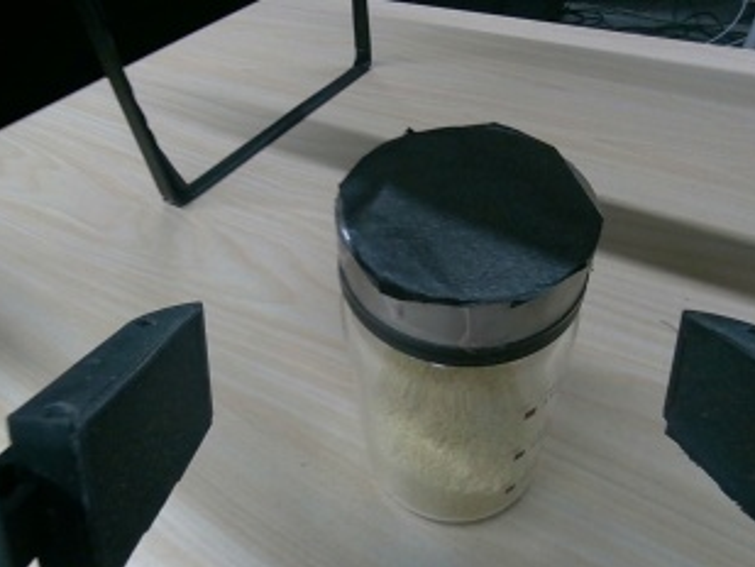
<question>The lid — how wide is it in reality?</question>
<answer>4.8cm</answer>
